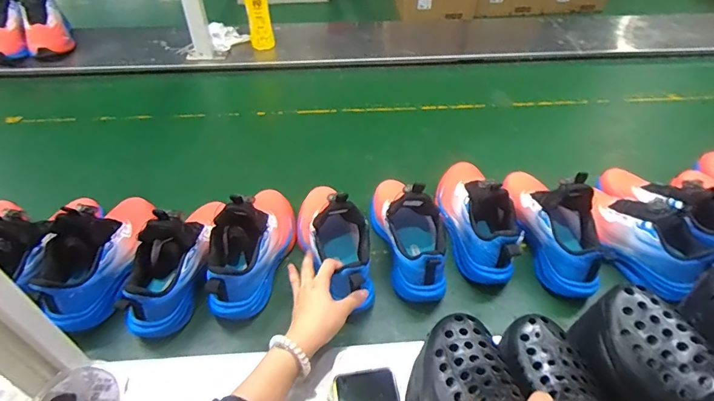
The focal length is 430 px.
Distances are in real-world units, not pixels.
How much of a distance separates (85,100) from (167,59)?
23.5 centimetres

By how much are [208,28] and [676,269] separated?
1152 millimetres

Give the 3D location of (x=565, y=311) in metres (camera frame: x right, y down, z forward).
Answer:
(0.312, 0.167, 0.640)

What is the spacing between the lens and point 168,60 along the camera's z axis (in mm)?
1137

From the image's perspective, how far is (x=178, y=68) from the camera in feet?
3.742

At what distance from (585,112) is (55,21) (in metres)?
1.391

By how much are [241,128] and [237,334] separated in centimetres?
51.9

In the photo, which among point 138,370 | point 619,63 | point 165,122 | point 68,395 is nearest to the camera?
point 68,395

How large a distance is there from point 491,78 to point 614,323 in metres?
0.910

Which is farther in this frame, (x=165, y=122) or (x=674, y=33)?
(x=674, y=33)

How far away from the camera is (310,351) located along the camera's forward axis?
0.497 m

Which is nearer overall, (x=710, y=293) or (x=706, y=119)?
(x=710, y=293)

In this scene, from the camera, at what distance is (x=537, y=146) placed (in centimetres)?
101.3

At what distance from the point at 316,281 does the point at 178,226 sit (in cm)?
20.5

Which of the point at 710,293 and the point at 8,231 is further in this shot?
the point at 8,231

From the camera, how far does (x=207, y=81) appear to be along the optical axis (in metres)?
1.157

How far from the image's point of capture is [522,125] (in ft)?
3.374

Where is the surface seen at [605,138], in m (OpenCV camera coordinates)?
(0.589, -0.148, 1.015)

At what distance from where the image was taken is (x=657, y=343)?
43.3 cm

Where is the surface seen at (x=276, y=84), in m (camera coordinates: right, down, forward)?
(-0.221, -0.320, 1.177)

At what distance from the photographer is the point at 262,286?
63.3 centimetres

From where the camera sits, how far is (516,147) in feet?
3.306

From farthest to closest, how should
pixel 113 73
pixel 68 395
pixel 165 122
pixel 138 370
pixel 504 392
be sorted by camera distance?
pixel 113 73 > pixel 165 122 > pixel 138 370 > pixel 68 395 > pixel 504 392
